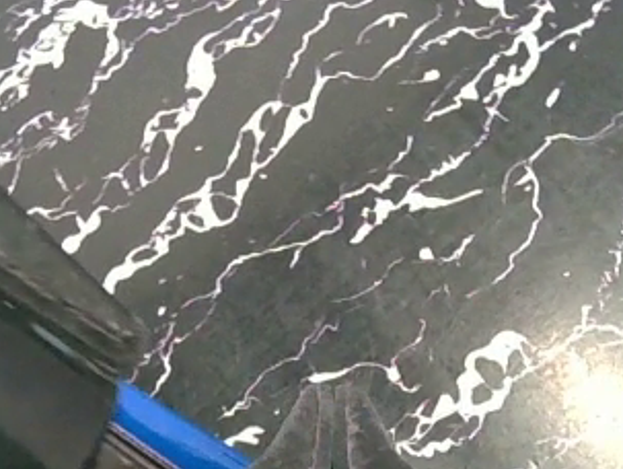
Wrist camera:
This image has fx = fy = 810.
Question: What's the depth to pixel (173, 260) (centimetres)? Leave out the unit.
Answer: 40.8

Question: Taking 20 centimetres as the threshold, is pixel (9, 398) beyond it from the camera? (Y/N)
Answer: N

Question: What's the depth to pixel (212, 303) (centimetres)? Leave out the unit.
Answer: 39.6

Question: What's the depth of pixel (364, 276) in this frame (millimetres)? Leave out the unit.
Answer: 380

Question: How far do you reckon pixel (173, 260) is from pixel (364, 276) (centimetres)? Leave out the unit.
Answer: 9.8

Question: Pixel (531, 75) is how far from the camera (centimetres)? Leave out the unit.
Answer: 38.8

